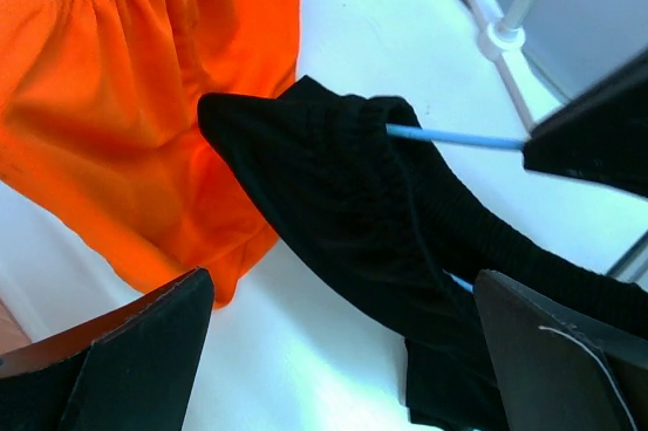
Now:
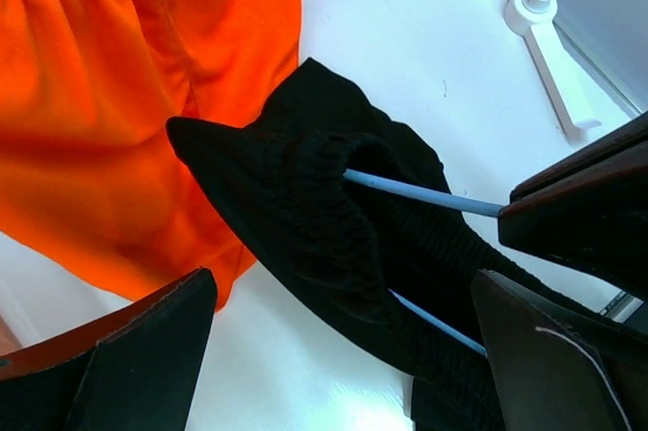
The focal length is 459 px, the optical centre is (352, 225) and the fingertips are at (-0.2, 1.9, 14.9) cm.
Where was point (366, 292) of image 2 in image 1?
[392, 245]
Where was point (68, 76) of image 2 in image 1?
[119, 79]
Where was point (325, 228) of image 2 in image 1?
[360, 181]
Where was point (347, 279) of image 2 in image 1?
[373, 233]
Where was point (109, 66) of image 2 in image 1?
[147, 72]
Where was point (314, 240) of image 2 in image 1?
[346, 196]
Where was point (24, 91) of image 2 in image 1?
[88, 89]
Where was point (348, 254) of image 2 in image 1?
[383, 201]
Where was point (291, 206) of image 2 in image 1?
[328, 162]
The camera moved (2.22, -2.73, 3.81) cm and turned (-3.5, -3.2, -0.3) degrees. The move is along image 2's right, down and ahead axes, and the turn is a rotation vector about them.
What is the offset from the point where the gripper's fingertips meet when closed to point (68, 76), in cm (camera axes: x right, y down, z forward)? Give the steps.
Match in image 1: (119, 79)
Lens distortion: small
Corrected for the turn = (119, 79) rotated by (3.5, 3.2, 0.3) degrees = (147, 51)
Disparity in x = 147 − 68 = 79 px
Pixels from centre = 147 − 352 = -205 px
Depth = (focal length × move right − pixels from centre × move ahead) / disparity = (459 × 2.22 − (-205) × 3.81) / 79 = (1018.98 − (-781.05)) / 79 = 1800.03 / 79 = 22.8 cm
Right of the camera ≈ -14.3 cm
Down from the camera ≈ -7.5 cm
Offset = (right, down, depth) − fingertips = (-14.3, -7.5, 22.8) − (-0.2, 1.9, 14.9) = (-14.1, -9.4, 7.9) cm
If I closed now, would that point be between the fingertips? no
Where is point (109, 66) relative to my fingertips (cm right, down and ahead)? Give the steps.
Match in image 1: (147, 72)
Lens distortion: small
Corrected for the turn = (147, 72) rotated by (3.5, 3.2, 0.3) degrees = (174, 43)
Disparity in x = 174 − 109 = 65 px
Pixels from centre = 174 − 352 = -178 px
Depth = (focal length × move right − pixels from centre × move ahead) / disparity = (459 × 2.22 − (-178) × 3.81) / 65 = (1018.98 − (-678.18)) / 65 = 1697.16 / 65 = 26.1 cm
Right of the camera ≈ -13.9 cm
Down from the camera ≈ -9.2 cm
Offset = (right, down, depth) − fingertips = (-13.9, -9.2, 26.1) − (-0.2, 1.9, 14.9) = (-13.7, -11.1, 11.2) cm
If I closed now, would that point be between the fingertips? no
